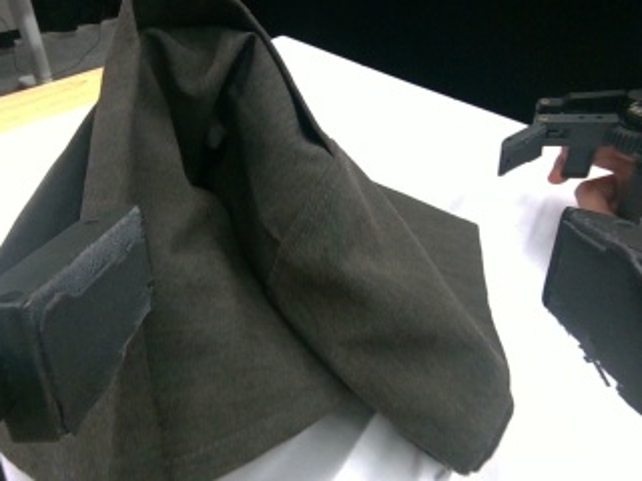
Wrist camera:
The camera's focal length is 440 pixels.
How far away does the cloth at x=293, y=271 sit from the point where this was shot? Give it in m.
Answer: Roughly 0.187 m
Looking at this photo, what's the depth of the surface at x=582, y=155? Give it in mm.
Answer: Roughly 308 mm
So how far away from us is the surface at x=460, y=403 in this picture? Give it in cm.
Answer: Roughly 17.3 cm
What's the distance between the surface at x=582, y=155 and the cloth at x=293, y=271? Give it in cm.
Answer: Roughly 24.2 cm
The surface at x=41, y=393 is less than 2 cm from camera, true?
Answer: Nope
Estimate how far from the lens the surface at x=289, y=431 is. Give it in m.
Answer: Roughly 0.169 m
